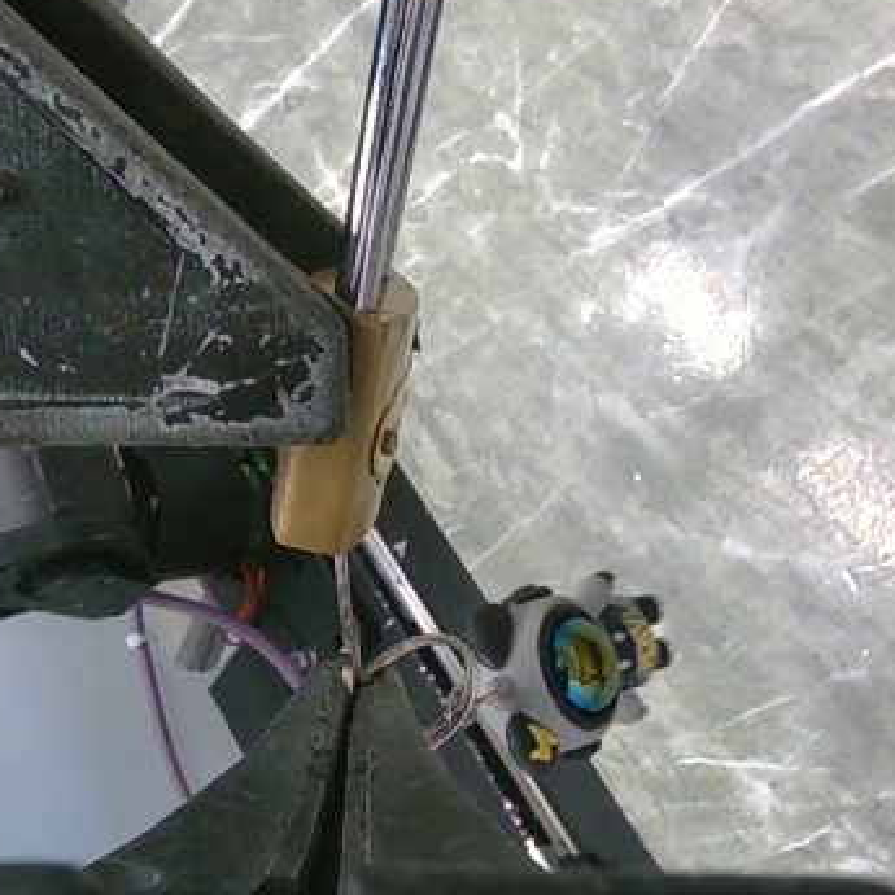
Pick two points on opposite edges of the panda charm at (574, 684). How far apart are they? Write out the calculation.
Actual size ≈ 3.0 cm
Opposite edges: (549, 589), (593, 754)
Size in the image = √((593 - 549)² + (754 - 589)²) = 171 px
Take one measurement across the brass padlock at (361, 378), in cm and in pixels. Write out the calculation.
Actual size ≈ 3.3 cm
Opposite edges: (308, 551), (394, 276)
Size in the image = √((394 - 308)² + (551 - 276)²) = 288 px
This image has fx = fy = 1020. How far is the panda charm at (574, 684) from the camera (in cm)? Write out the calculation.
Distance from the camera = focal length × actual size / size in the image = 1020 × 3.0 / 171 = 17.9 cm
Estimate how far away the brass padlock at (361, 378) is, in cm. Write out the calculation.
Distance from the camera = focal length × actual size / size in the image = 1020 × 3.3 / 288 = 11.7 cm
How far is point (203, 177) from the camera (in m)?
0.126
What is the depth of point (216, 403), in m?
0.100
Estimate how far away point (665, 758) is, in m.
0.352
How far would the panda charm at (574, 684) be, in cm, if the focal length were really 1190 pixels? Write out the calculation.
Distance from the camera = focal length × actual size / size in the image = 1190 × 3.0 / 171 = 20.9 cm
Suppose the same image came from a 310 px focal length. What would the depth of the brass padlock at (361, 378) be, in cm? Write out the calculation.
Distance from the camera = focal length × actual size / size in the image = 310 × 3.3 / 288 = 3.6 cm
